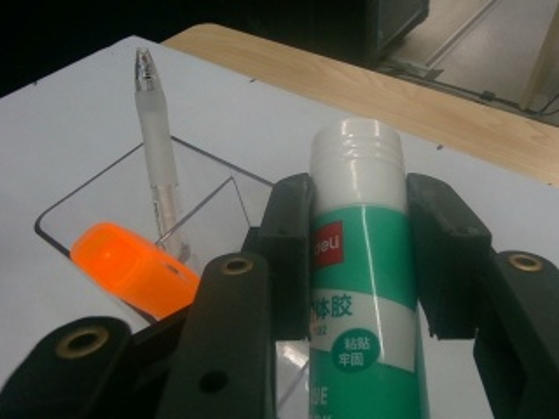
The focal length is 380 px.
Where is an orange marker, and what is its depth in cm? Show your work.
Pixel: (140, 274)
Opposite edges: (117, 295), (152, 243)
Span in the image = sqrt((152 - 117)**2 + (295 - 243)**2) = 63 px
True span ~ 1.6 cm
Distance from the camera = focal length * true span / span in the image = 380 * 1.6 / 63 = 9.7 cm
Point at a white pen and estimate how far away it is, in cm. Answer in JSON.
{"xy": [147, 95], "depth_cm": 14.8}
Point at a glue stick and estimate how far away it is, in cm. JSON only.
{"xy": [364, 374], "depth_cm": 7.1}
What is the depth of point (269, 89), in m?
0.369
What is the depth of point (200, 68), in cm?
40.2
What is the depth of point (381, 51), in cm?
163.7
